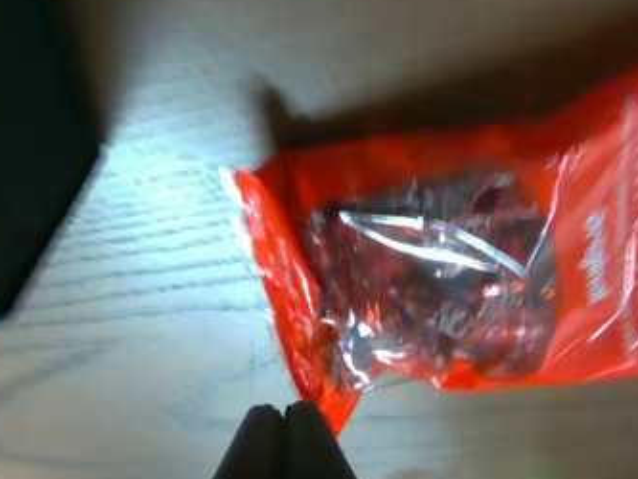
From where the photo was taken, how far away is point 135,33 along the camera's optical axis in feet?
0.542

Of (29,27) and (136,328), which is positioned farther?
(136,328)

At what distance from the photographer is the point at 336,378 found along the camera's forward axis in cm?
19.1

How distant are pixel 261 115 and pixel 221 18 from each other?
0.030 metres

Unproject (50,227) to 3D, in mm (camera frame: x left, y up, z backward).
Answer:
(67, 3, -150)

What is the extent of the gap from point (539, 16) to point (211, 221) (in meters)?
0.113

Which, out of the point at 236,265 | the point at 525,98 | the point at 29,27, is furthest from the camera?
the point at 236,265

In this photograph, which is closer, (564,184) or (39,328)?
(564,184)

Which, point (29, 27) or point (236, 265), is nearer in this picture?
point (29, 27)

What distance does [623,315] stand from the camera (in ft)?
0.607

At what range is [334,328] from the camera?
0.184m

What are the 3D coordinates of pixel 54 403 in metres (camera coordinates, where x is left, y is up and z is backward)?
(0.109, -0.067, -0.250)

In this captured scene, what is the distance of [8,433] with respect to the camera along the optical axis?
26.0 cm

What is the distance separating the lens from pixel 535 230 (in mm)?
170

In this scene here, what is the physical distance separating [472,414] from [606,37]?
0.154m

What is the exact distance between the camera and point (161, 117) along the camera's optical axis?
0.180 metres

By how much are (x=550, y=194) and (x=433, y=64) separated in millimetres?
47

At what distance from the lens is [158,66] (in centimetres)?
17.1

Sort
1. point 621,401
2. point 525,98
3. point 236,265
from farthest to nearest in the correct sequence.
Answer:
1. point 621,401
2. point 236,265
3. point 525,98

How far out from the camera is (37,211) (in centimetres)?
14.4

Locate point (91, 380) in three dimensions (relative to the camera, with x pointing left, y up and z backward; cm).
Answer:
(9.1, -5.6, -24.2)

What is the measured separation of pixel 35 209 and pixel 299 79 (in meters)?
0.079

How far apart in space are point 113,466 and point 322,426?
0.729ft
